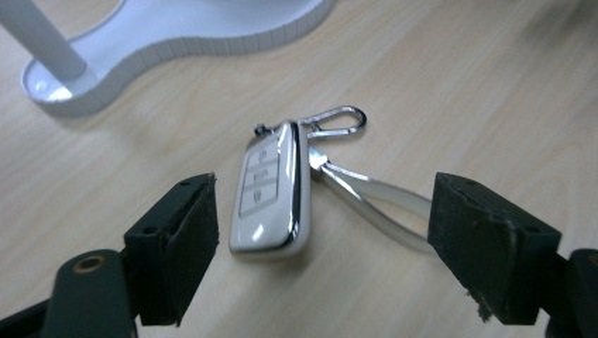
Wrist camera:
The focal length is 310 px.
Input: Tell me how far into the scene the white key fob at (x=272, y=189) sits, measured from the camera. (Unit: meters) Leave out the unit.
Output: 0.141
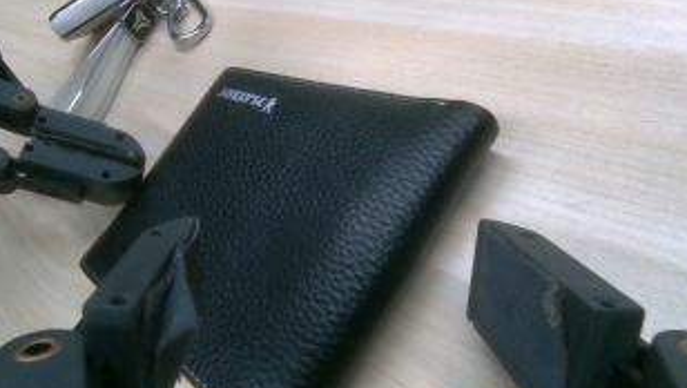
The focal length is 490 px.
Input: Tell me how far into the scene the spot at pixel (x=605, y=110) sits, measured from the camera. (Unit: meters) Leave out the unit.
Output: 0.133
